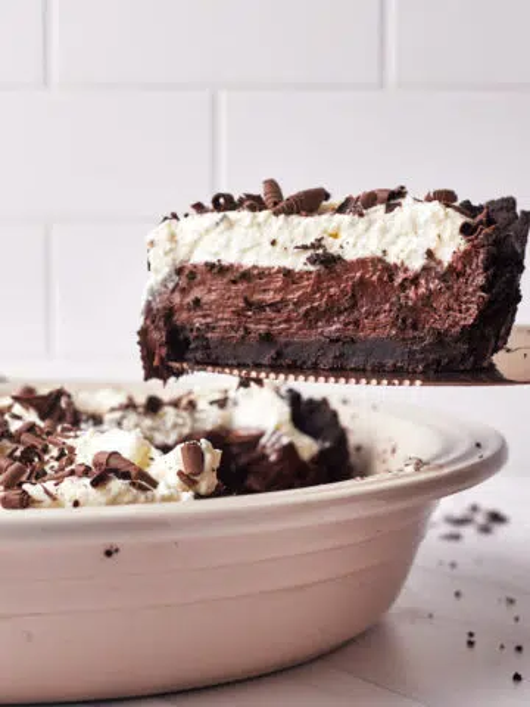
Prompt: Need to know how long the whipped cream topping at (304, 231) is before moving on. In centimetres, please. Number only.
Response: 9.0

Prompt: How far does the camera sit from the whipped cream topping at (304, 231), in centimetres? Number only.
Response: 51.2

